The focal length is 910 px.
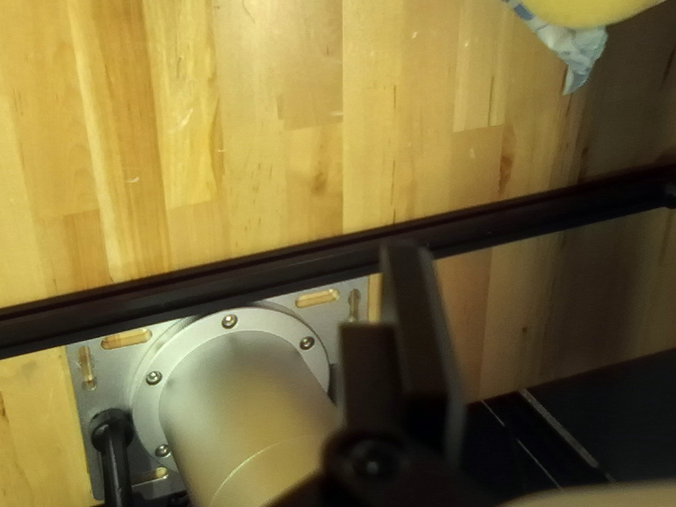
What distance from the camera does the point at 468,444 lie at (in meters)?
0.921

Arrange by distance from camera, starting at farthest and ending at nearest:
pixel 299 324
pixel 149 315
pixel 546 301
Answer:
pixel 546 301
pixel 299 324
pixel 149 315

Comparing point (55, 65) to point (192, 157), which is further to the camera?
point (192, 157)

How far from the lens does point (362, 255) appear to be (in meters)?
0.550

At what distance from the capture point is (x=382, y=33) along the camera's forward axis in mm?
505

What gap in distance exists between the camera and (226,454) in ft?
1.426

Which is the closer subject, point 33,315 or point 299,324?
point 33,315

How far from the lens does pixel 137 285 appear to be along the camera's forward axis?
1.685ft

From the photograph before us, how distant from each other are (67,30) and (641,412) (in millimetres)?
586

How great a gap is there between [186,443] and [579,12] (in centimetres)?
28.9

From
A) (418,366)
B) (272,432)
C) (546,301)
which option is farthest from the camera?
(546,301)

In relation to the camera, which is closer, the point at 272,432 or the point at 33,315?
the point at 272,432

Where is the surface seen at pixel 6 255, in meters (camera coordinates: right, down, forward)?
(-0.175, 0.001, 0.475)

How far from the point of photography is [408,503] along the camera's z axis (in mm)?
95

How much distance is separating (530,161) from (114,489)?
328 mm

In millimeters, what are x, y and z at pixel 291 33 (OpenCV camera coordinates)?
(-25, -115, 484)

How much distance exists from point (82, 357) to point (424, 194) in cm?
22.5

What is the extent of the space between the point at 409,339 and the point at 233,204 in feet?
1.334

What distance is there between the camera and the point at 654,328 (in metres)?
0.703

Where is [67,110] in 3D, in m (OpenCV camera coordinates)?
(-0.135, -0.071, 0.455)

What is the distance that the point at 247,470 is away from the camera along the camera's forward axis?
42.2 centimetres

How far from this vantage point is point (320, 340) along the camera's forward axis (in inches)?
22.62

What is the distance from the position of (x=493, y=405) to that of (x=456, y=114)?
48.1 centimetres
